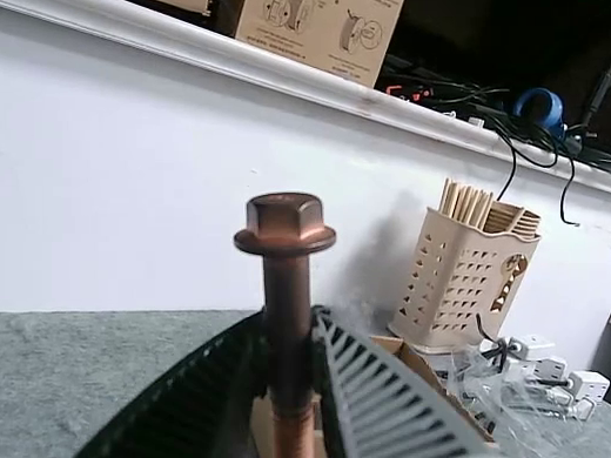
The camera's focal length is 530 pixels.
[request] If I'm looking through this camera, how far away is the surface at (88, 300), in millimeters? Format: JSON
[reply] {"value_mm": 481}
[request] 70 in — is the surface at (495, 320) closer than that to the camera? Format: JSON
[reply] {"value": true}
